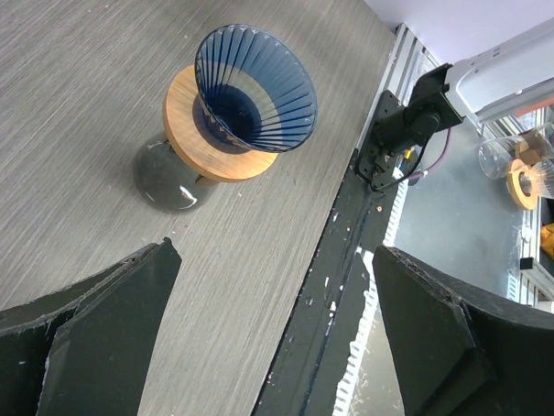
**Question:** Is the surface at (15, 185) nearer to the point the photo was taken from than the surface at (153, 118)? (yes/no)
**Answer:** yes

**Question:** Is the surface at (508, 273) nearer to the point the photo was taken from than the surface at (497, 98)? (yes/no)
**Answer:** no

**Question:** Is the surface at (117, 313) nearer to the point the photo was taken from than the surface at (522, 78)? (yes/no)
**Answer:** yes

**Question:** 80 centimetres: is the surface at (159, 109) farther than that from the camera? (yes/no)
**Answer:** no

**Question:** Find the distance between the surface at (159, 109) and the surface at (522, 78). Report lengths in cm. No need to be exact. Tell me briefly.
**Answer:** The surface at (159, 109) and the surface at (522, 78) sit about 43 centimetres from each other.

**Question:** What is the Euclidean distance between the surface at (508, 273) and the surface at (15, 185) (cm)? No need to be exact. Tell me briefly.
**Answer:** Between the surface at (508, 273) and the surface at (15, 185), the distance is 85 centimetres.

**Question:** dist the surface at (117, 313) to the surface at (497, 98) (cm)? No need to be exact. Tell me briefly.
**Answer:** As the crow flies, the surface at (117, 313) to the surface at (497, 98) is 52 centimetres.

